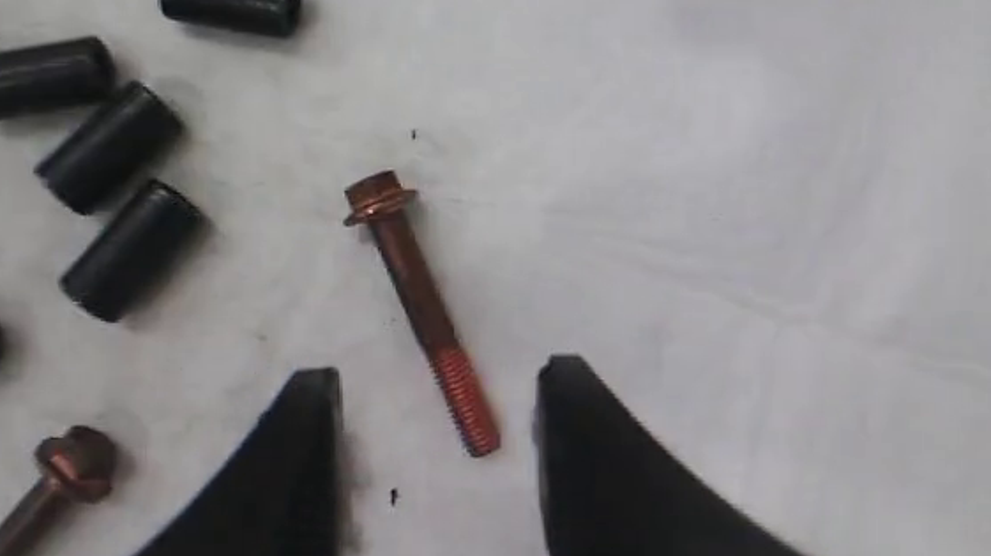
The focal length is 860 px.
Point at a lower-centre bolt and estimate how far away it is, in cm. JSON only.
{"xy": [417, 308], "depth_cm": 19.2}
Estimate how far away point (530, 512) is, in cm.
10.6
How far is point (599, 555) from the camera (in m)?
0.07
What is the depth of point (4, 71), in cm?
18.8
